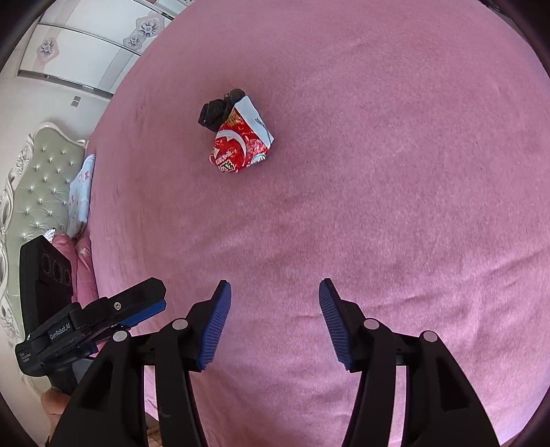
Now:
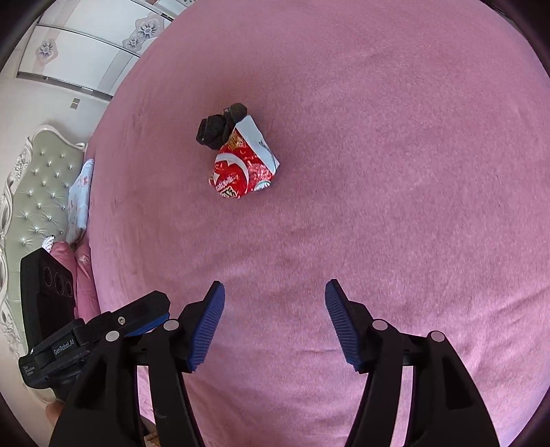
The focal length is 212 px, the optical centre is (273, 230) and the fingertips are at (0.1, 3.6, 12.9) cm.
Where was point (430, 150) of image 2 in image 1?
[411, 121]
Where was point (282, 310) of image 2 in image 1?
[276, 275]
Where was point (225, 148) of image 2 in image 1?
[225, 125]
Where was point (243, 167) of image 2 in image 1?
[241, 141]
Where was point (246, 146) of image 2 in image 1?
[244, 123]
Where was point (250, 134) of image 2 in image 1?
[247, 113]
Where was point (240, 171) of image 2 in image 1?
[238, 146]
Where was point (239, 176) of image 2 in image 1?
[237, 150]
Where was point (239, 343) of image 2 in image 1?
[236, 314]
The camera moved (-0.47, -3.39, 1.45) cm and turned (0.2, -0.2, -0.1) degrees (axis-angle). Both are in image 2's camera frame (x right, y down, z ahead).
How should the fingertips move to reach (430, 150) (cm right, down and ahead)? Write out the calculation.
Same point in image 1: (411, 121)
Lens distortion: too large to triangulate
Depth ≈ 13.9 cm
Right of the camera ≈ 13.9 cm
Down from the camera ≈ -7.1 cm
Offset = (right, down, depth) - fingertips = (13.9, -7.1, 13.9) - (0.1, 3.6, 12.9) = (13.8, -10.7, 1.0) cm
Is that point where the fingertips would close? no
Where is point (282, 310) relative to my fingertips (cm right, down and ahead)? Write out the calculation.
Same point in image 1: (276, 275)
Lens distortion: too large to triangulate
Depth ≈ 21.0 cm
Right of the camera ≈ 0.9 cm
Down from the camera ≈ 8.3 cm
Offset = (right, down, depth) - fingertips = (0.9, 8.3, 21.0) - (0.1, 3.6, 12.9) = (0.8, 4.7, 8.1) cm
Is that point where the fingertips would close? no
